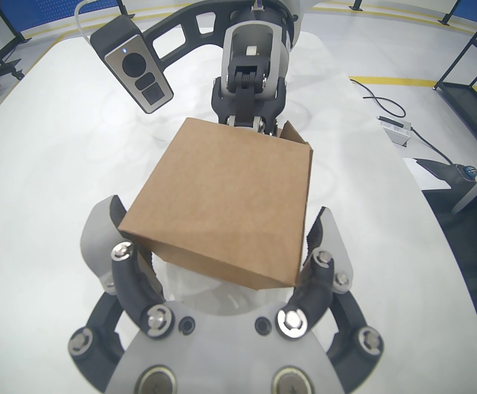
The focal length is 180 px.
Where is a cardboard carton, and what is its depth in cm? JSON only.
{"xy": [221, 207], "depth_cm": 8.4}
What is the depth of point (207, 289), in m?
0.14
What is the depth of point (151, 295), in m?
0.07
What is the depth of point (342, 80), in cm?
29.2
